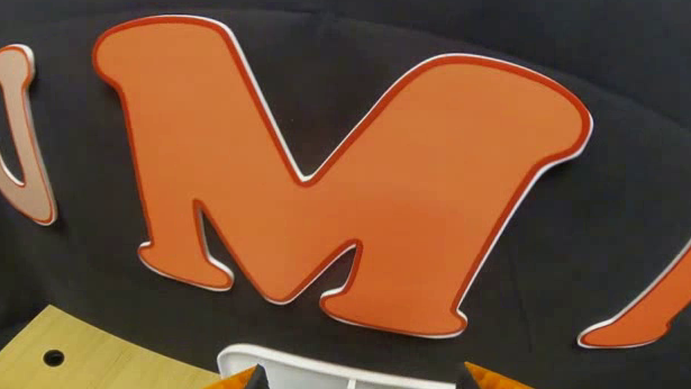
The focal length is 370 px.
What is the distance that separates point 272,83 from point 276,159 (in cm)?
5.7

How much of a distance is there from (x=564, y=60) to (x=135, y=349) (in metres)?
0.739

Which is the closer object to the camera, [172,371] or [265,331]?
[265,331]

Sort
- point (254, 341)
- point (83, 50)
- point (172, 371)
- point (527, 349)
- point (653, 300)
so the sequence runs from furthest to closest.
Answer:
1. point (172, 371)
2. point (254, 341)
3. point (527, 349)
4. point (653, 300)
5. point (83, 50)

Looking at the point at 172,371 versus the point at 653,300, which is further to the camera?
the point at 172,371

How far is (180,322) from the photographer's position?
0.408 m

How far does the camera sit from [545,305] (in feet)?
0.944

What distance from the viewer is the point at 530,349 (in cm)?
33.3

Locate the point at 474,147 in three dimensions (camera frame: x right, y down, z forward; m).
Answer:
(0.077, -0.033, 0.206)

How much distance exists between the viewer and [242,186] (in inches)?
10.02

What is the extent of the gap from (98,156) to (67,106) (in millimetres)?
62

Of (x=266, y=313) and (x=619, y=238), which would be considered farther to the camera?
(x=266, y=313)

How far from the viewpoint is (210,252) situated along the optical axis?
12.34 inches

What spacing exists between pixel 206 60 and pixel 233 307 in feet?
0.930

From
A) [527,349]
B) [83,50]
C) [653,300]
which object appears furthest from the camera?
[527,349]

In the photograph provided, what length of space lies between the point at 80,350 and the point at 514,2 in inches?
31.25

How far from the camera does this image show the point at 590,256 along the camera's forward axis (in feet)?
0.808

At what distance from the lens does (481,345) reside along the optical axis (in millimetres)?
336

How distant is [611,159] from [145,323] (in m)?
0.586

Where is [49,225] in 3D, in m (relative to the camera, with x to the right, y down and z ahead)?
(-0.381, 0.035, 0.348)

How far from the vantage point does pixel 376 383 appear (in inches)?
7.54

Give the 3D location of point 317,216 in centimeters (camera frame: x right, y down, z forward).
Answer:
(-2.0, 1.8, 25.8)

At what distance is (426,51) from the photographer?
18.3cm
